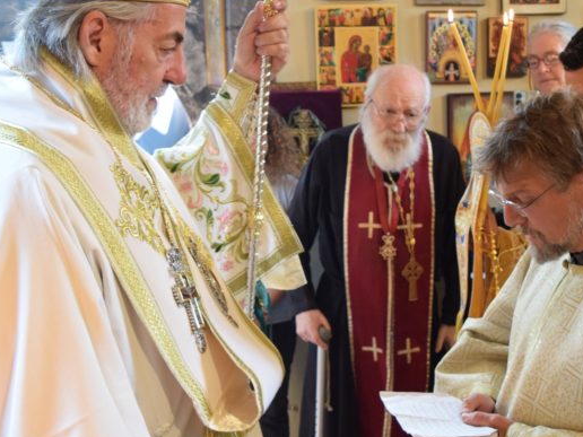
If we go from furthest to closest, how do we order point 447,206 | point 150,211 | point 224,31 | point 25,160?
point 224,31 → point 447,206 → point 150,211 → point 25,160

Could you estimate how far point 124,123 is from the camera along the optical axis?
5.93 ft

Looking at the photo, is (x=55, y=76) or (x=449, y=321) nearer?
(x=55, y=76)

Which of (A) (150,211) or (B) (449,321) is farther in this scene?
(B) (449,321)

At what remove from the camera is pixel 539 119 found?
1.65 metres

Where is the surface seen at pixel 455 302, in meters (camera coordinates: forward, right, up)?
(3.62, 0.70, -0.36)

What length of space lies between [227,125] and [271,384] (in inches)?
27.4

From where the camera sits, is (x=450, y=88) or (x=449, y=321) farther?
(x=450, y=88)

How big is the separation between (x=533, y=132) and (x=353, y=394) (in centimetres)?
222

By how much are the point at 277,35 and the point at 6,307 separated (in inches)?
41.1

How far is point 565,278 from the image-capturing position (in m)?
1.81

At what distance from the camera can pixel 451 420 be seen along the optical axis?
1825 mm

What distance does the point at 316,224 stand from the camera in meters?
3.81

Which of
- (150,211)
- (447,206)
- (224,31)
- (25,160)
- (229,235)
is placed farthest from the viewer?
(224,31)

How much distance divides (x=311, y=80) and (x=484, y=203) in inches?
79.9

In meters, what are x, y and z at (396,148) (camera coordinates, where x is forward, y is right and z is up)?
(3.54, 0.44, 0.29)

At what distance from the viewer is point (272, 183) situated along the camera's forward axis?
4.17 meters

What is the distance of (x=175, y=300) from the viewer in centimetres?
174

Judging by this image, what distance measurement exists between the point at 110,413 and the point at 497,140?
2.93 ft

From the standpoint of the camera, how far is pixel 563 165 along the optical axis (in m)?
1.61

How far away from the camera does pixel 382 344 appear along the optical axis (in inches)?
141

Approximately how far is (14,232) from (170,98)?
10.8ft

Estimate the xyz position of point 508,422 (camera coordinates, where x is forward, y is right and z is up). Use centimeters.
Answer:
(176, 45, -42)
